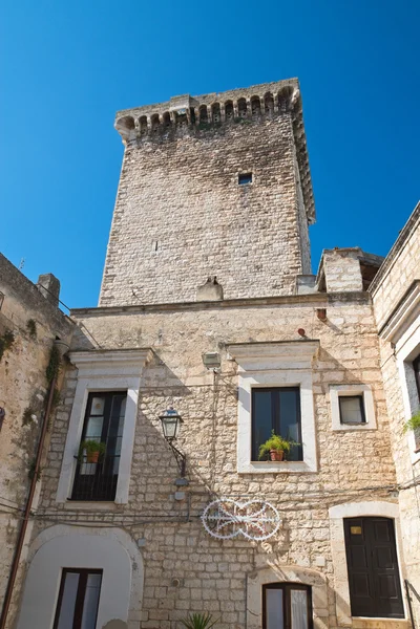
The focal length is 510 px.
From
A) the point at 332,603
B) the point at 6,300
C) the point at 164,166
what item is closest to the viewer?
the point at 332,603

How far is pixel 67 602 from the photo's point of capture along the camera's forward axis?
752cm

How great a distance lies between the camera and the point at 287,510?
7.52 m

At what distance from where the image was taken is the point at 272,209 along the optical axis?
51.1 ft

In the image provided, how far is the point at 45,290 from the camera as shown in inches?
379

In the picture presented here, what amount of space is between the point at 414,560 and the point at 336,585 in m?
1.10

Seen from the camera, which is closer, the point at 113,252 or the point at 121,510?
the point at 121,510

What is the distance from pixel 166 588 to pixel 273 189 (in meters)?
12.0

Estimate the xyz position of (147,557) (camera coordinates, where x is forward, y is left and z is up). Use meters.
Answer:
(7.54, 0.93, -3.61)

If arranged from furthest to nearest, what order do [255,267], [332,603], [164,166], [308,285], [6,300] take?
[164,166]
[255,267]
[308,285]
[6,300]
[332,603]

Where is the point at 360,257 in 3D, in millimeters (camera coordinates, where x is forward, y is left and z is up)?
(9984, -2963, 1125)

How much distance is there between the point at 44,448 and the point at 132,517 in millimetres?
1980

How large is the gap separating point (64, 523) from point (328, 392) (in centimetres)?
469

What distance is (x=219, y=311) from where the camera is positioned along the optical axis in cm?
947

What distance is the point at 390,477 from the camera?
7.44m

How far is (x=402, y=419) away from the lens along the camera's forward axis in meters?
7.27

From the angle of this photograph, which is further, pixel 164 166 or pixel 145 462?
pixel 164 166

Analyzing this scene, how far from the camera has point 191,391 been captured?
28.7 ft

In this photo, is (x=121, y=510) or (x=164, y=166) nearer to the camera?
(x=121, y=510)

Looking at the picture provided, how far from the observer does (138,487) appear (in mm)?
8062

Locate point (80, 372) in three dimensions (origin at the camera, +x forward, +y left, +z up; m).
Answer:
(9.29, 2.37, -1.07)

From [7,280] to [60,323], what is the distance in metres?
1.56

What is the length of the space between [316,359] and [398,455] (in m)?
2.03
